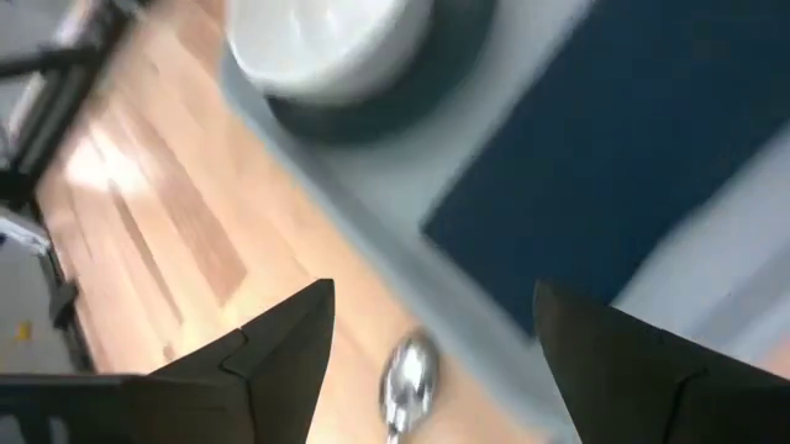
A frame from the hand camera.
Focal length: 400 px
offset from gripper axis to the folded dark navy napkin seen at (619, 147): Right: 114 mm, then up: 17 mm
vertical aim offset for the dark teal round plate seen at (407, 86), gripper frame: Up: 46 mm
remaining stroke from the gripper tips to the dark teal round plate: 222 mm
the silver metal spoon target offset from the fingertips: Left: 4 mm, then down: 130 mm, then forward: 115 mm
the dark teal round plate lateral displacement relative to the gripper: Left: 3 mm
